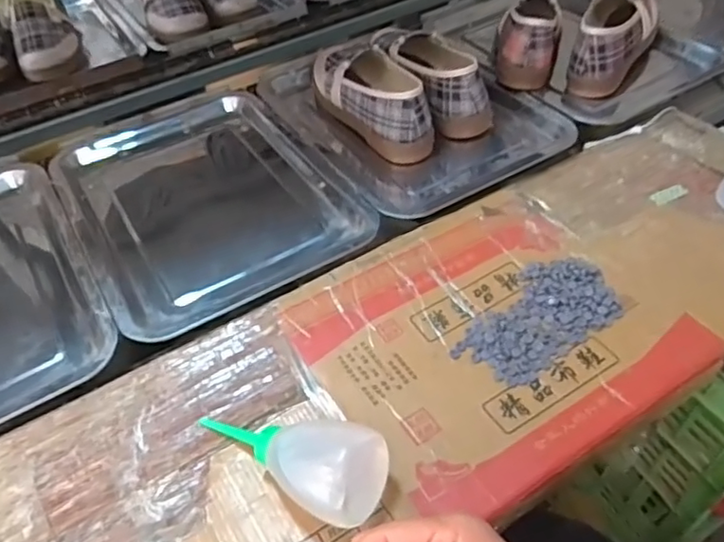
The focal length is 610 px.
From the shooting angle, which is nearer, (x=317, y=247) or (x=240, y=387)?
(x=240, y=387)

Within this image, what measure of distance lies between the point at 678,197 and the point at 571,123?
0.146 metres

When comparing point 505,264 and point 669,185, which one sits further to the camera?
point 669,185

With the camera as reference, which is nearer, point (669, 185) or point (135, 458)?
point (135, 458)

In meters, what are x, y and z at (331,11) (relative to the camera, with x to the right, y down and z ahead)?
(-0.052, -0.438, 1.023)

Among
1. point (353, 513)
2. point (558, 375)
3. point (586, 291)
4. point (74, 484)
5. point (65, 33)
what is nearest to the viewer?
point (353, 513)

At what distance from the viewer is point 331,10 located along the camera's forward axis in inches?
40.21

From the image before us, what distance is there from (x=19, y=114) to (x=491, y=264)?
0.690 meters

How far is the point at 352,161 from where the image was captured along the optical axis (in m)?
0.798

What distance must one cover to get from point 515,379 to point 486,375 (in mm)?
23

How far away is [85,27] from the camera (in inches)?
43.83

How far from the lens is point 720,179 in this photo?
66.4 centimetres

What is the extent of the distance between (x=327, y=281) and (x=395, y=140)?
0.206 m

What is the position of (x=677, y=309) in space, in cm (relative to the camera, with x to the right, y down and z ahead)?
(28.3, 3.4, 54.4)

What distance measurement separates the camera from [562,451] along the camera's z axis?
0.447 m

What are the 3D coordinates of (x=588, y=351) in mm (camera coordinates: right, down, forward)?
(190, 67, 510)

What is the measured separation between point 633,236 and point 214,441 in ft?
1.451

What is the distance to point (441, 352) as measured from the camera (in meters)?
0.513

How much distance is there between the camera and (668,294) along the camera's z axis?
1.828ft

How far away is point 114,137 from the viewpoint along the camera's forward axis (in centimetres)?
76.1

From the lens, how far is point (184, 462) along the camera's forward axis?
456 millimetres

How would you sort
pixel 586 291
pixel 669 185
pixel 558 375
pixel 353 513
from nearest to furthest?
pixel 353 513 → pixel 558 375 → pixel 586 291 → pixel 669 185

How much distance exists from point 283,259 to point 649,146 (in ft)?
1.502
